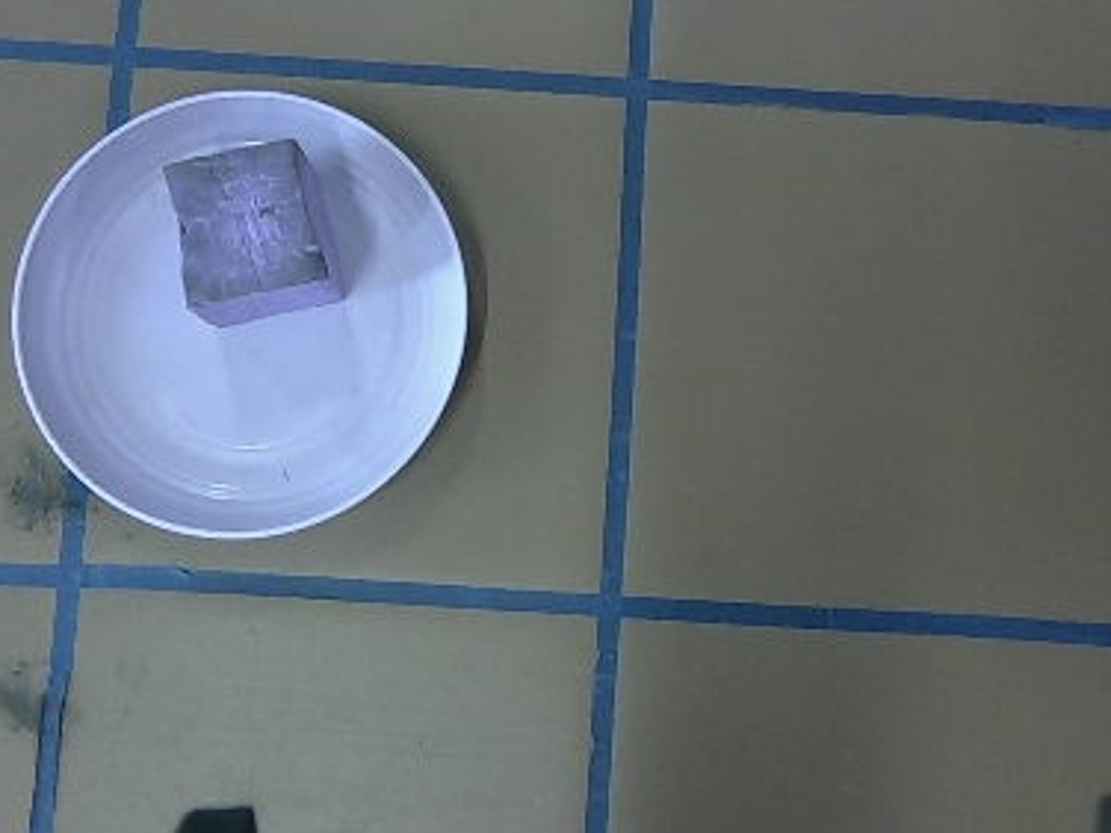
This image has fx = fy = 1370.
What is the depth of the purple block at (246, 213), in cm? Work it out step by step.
Physical size ≈ 7.3 cm
Endpoints: (232, 148), (269, 315)
Size in the image = √((269 − 232)² + (315 − 148)²) = 171 px
Depth = focal length × physical size / size in the image = 1370 × 7.3 / 171 = 58.5 cm
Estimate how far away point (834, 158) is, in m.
0.641
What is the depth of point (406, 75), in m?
0.643
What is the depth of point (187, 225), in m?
0.560
